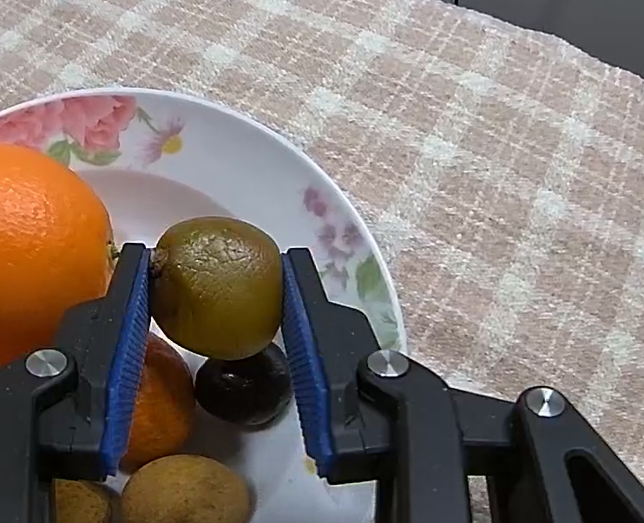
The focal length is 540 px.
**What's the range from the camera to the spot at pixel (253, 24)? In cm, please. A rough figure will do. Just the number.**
21

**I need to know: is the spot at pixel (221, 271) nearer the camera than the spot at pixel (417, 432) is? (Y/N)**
N

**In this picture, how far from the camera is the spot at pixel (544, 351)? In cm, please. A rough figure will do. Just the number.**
17

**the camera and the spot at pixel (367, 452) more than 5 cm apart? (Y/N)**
Y

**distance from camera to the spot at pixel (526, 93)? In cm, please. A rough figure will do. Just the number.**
21

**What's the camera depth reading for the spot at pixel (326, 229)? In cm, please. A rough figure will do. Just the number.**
15

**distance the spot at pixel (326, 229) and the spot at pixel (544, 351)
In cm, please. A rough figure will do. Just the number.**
9

